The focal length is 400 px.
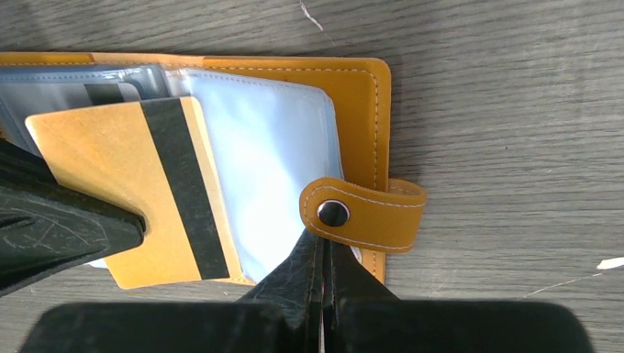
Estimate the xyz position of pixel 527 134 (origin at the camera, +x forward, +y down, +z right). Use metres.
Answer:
(0.113, -0.012, 0.063)

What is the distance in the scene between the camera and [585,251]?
12.7 centimetres

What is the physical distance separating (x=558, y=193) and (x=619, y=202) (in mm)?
18

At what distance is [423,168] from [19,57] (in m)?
0.148

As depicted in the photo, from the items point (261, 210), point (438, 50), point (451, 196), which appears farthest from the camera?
point (261, 210)

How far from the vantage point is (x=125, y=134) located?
0.135 metres

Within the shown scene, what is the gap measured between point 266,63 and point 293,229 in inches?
2.46

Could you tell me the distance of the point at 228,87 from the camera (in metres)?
0.128

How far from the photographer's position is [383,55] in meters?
0.115

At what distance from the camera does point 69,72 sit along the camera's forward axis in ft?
0.452

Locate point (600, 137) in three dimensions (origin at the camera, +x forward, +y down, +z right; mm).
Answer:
(108, -11, 82)

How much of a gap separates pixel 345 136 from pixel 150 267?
0.106m

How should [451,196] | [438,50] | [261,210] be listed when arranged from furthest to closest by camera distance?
1. [261,210]
2. [451,196]
3. [438,50]

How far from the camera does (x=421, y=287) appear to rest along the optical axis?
155 millimetres

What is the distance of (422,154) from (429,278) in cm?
5.4

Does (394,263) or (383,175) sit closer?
(383,175)

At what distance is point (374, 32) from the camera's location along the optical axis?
11.2 cm

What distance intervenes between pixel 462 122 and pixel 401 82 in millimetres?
22

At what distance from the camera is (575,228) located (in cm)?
12.4

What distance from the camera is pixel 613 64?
3.87 inches

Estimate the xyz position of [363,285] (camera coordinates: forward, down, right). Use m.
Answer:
(0.088, 0.025, 0.012)

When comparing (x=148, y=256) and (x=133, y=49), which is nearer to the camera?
(x=133, y=49)

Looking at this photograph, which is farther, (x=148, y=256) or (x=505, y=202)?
(x=148, y=256)
